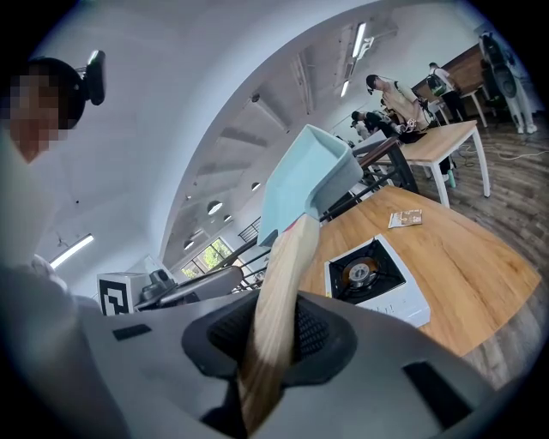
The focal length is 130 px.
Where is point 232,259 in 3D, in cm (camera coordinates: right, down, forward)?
(-57.5, 49.2, 168.0)

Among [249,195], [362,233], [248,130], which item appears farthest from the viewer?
[249,195]

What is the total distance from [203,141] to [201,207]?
4660mm

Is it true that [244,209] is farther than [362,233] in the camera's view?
Yes

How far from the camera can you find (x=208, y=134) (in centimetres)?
107.0

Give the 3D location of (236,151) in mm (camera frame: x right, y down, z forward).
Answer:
(-1380, -2617, 4250)

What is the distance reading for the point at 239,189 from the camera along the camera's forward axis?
20.454 feet

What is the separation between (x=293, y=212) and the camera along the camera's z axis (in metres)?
0.182

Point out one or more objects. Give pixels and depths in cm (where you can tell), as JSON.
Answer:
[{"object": "small packet", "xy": [405, 219]}, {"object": "stove", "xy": [375, 277], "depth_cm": 29.4}, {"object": "pale handle", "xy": [283, 284]}, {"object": "pan", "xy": [304, 184], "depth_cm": 19.0}, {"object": "round burner", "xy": [356, 273], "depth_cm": 35.5}]

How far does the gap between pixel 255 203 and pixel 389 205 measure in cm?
600.1

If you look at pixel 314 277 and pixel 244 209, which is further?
pixel 244 209

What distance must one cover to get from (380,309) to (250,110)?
443.3 centimetres

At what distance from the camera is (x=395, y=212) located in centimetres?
50.8

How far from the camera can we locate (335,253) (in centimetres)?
64.2

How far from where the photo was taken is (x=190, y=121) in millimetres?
1037

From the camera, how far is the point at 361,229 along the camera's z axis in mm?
629

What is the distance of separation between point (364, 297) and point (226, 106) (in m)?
1.561

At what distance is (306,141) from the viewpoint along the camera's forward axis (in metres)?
0.199
